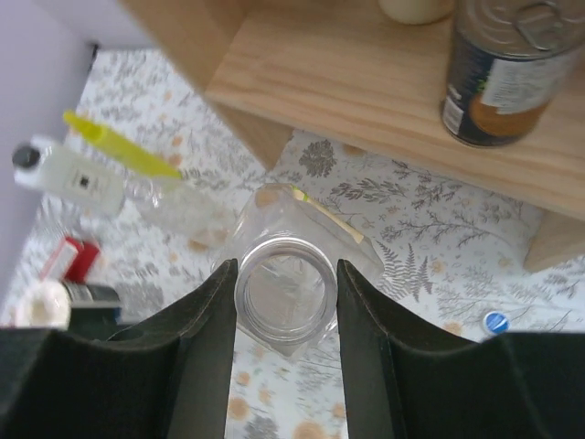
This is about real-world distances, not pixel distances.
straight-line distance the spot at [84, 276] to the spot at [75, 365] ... 67.9 centimeters
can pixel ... [507, 74]
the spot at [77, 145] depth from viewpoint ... 72.2 centimeters
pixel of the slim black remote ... not in view
